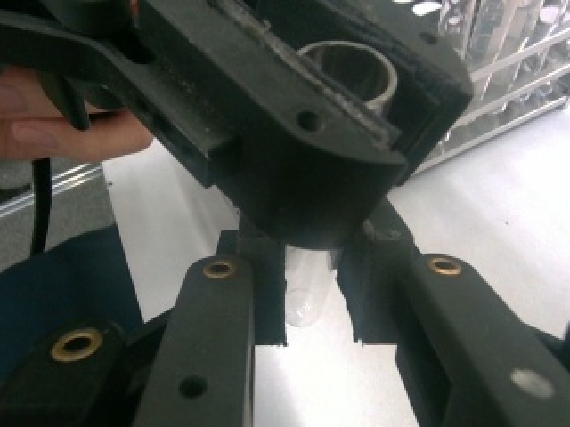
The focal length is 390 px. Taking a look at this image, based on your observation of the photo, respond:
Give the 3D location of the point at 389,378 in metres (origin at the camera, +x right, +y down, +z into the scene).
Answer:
(0.050, 0.079, 0.185)

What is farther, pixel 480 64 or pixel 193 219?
pixel 193 219

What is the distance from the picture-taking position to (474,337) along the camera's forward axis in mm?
64

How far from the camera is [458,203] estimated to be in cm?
23.7

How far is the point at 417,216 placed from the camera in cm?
23.5

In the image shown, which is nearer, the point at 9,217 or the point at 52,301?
the point at 52,301

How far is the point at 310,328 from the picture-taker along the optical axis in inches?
8.02

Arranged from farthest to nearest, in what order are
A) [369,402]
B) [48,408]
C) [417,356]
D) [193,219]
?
[193,219], [369,402], [417,356], [48,408]

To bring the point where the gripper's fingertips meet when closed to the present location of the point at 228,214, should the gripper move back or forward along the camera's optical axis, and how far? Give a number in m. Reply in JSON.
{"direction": "forward", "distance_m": 0.142}

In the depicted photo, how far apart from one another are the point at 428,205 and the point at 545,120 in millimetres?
114

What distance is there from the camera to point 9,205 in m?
1.199

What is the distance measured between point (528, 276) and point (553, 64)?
13.2 centimetres

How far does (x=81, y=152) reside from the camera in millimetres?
127

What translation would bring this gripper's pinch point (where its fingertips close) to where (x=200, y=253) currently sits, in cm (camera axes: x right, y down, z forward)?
(-6.0, 1.8, 12.7)

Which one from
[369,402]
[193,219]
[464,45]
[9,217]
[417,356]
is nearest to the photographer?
[417,356]

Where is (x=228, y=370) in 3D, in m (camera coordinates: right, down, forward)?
(-0.008, 0.024, 0.058)

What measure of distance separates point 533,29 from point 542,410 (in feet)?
0.738

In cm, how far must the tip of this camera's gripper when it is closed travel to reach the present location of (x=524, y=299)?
14.9

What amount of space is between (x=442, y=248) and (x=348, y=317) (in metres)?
0.069

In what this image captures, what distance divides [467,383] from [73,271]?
0.933ft

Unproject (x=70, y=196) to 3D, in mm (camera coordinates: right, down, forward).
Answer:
(-666, -52, 1189)

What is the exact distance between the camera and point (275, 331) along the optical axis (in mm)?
95

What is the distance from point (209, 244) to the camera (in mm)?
242

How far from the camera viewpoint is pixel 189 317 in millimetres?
70

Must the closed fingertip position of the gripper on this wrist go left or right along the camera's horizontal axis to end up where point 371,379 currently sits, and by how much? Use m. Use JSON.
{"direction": "right", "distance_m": 0.034}

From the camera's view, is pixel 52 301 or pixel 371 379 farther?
pixel 52 301

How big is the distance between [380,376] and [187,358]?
0.494ft
